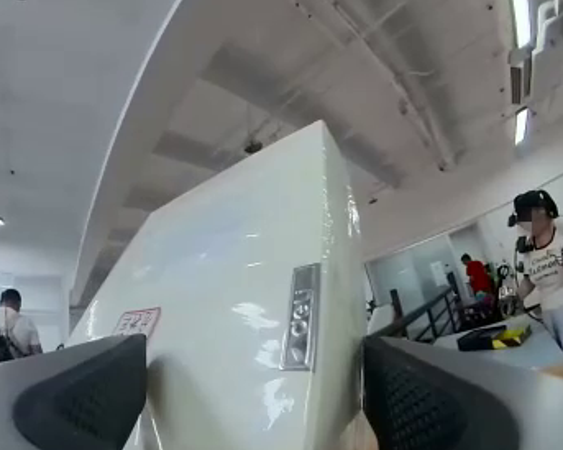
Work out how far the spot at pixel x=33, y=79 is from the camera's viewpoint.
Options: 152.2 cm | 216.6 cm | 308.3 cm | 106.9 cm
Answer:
152.2 cm
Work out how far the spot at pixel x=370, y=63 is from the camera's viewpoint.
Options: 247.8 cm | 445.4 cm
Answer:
247.8 cm
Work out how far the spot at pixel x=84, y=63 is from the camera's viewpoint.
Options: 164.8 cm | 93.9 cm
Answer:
164.8 cm
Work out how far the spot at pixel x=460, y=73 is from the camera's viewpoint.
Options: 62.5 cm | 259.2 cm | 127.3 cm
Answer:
259.2 cm
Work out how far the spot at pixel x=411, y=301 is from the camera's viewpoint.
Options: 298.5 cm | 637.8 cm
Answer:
637.8 cm
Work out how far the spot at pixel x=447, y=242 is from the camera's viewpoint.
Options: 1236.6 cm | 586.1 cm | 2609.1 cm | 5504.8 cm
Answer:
586.1 cm
